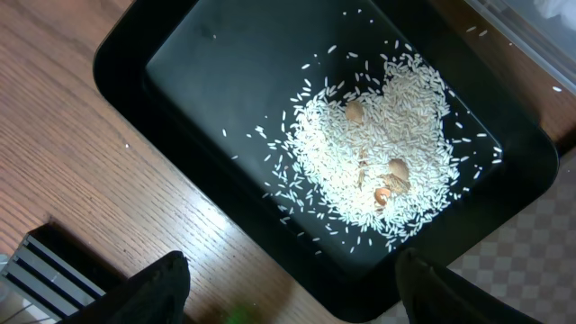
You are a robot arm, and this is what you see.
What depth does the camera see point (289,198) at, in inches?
9.5 inches
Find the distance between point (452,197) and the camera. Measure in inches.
9.1 inches
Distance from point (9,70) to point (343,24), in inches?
10.8 inches
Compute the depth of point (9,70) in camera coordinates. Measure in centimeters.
24.0 centimeters
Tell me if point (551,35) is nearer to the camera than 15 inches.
yes
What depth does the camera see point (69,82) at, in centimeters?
23.8 centimeters
